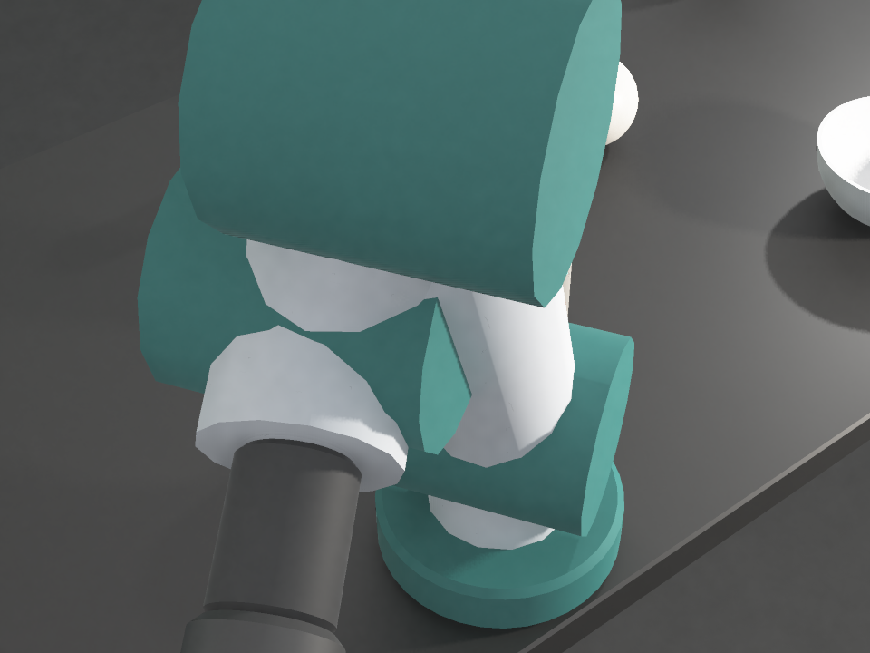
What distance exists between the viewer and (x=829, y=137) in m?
0.996

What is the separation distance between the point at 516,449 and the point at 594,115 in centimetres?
24.2

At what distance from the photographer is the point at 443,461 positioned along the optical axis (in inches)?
27.40

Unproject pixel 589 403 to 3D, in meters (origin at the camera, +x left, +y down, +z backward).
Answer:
(-0.074, 0.037, -0.674)

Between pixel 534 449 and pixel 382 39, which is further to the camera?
pixel 534 449

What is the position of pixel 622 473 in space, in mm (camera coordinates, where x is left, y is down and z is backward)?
(-110, 87, -832)

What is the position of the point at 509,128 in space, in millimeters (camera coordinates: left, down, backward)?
(-21, -56, -400)

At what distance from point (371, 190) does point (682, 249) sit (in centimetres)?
58.1

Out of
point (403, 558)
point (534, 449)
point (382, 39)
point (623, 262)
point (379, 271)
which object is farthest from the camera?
point (623, 262)

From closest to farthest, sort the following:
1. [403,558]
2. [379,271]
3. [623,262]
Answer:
1. [379,271]
2. [403,558]
3. [623,262]

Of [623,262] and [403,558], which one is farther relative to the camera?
[623,262]

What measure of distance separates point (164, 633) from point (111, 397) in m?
0.180

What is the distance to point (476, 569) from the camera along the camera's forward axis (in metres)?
0.743

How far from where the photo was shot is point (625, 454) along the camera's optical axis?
0.842m

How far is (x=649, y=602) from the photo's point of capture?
162.1 cm

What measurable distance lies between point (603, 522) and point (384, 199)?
0.388 meters

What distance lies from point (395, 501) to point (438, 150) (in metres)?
0.398

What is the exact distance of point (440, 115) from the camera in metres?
0.405

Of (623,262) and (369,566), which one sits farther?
(623,262)

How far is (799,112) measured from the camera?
1.076 metres

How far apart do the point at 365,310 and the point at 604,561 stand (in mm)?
315

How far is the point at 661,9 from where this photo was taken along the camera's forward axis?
117.9cm

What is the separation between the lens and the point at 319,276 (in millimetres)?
483
